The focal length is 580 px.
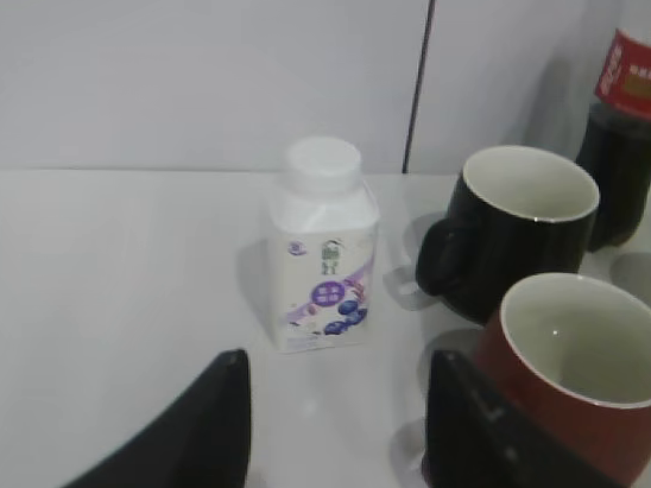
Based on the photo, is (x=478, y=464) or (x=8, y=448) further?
(x=8, y=448)

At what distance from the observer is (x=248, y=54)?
438 millimetres

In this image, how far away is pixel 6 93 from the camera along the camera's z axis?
0.44 metres

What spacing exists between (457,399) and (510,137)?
0.45m

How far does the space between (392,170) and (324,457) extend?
0.28m

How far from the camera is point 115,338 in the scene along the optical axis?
1.158 ft

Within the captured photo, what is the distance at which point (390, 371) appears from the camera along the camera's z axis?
0.34m

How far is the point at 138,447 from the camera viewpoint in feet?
0.27

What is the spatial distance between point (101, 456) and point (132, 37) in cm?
28.7

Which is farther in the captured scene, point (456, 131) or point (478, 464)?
point (456, 131)

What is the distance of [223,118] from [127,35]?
9.2cm

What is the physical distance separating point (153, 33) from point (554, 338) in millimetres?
336

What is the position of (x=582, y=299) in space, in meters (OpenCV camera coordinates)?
(0.129, 0.028, 0.296)

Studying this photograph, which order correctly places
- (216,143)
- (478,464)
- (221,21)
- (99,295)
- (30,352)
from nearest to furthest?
1. (478,464)
2. (30,352)
3. (99,295)
4. (221,21)
5. (216,143)

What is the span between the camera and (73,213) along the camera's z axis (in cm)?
44.4

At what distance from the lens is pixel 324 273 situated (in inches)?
12.42

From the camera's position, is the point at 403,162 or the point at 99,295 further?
the point at 403,162

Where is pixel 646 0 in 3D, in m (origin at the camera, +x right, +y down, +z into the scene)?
(0.199, -0.151, 0.363)

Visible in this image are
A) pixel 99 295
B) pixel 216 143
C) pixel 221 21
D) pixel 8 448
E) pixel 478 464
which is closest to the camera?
pixel 478 464

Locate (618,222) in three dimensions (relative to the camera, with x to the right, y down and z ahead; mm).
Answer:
(211, -15, 424)

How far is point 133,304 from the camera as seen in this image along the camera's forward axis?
1.230ft

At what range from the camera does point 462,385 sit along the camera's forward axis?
3.93 inches

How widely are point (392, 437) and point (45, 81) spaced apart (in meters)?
0.36
